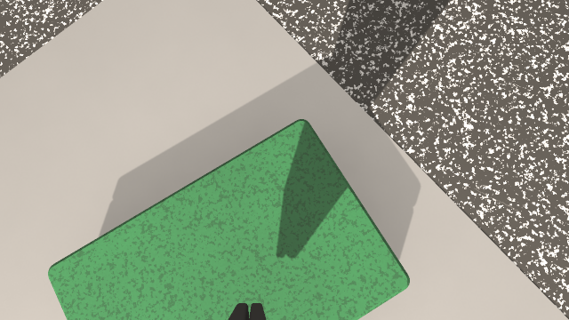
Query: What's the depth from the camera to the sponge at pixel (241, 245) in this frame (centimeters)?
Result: ~13.9 cm
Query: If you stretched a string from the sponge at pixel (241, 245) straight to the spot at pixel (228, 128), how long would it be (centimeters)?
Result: ~5.7 cm
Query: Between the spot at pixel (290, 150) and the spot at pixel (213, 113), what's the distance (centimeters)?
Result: ~4.9 cm
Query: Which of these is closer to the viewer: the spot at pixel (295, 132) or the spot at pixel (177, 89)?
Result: the spot at pixel (295, 132)
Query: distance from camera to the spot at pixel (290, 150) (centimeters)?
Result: ~14.6 cm
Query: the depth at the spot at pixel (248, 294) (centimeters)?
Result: ~13.6 cm
